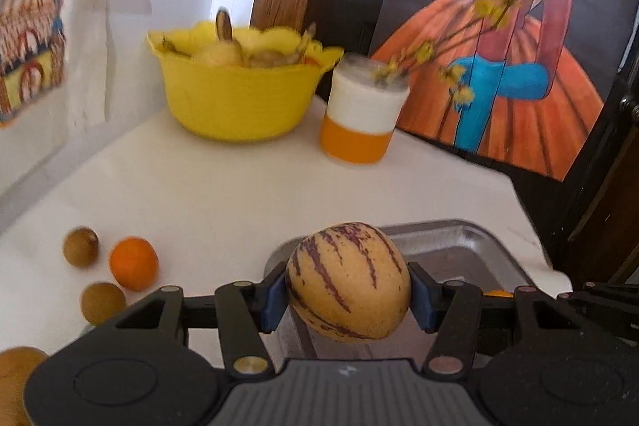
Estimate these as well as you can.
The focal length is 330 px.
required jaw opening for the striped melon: 47 mm
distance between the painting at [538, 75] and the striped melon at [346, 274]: 712 mm
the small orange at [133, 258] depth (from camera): 163 mm
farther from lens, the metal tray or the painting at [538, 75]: The painting
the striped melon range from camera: 116 mm
